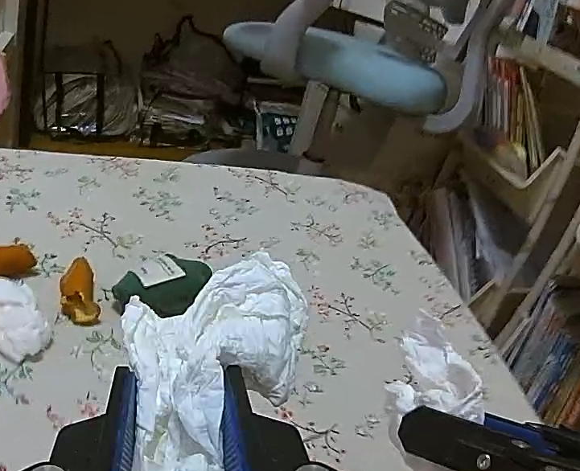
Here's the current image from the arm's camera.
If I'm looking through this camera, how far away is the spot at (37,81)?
51.3 inches
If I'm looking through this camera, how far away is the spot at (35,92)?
51.6 inches
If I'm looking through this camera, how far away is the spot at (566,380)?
32.9 inches
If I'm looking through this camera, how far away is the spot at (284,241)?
17.9 inches
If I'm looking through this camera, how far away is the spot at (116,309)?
12.4 inches
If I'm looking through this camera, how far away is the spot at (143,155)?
57.7 inches
